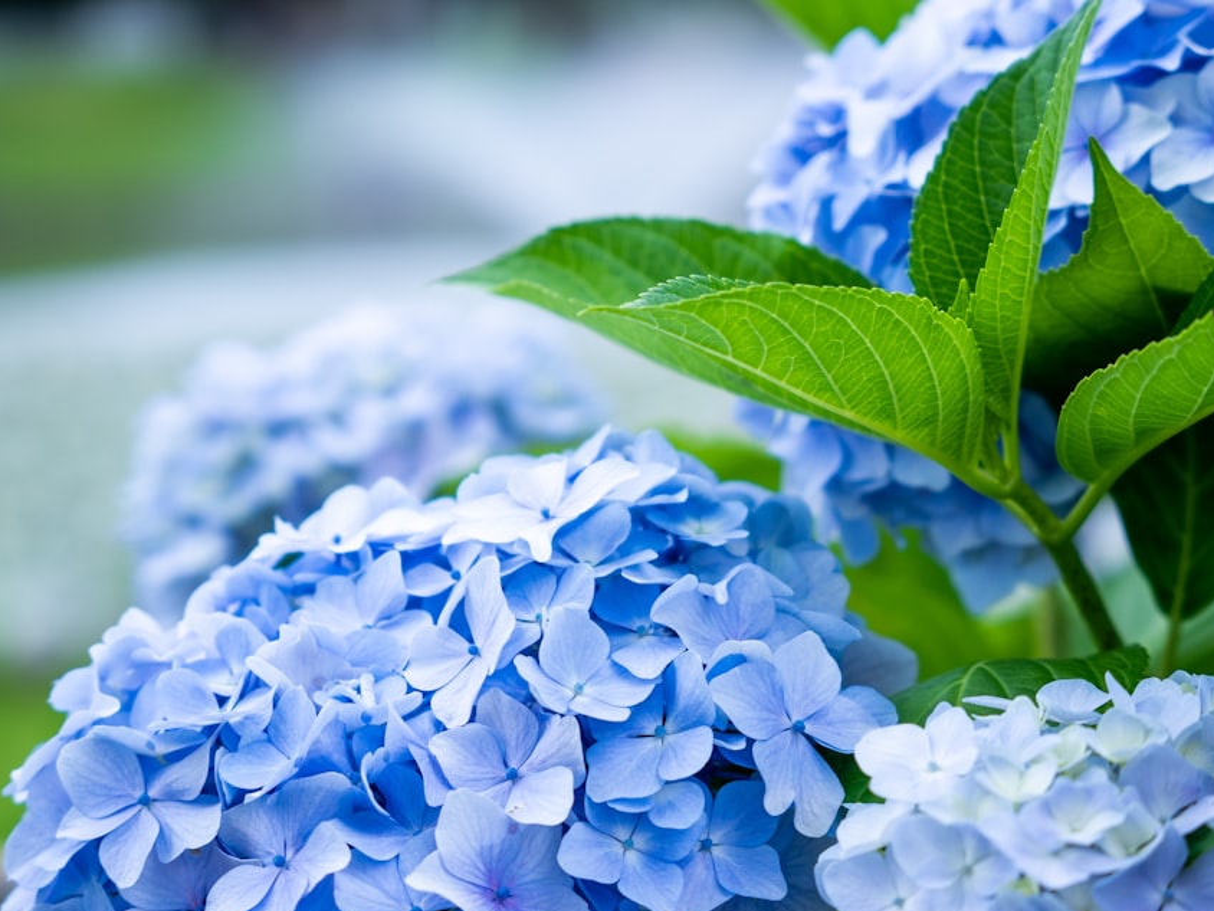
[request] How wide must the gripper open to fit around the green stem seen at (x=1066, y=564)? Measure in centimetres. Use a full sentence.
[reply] In reality, the green stem seen at (x=1066, y=564) is 0.6 cm wide.
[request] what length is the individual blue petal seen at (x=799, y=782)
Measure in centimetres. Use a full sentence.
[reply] In the real world, the longest dimension of the individual blue petal seen at (x=799, y=782) is about 2.0 cm.
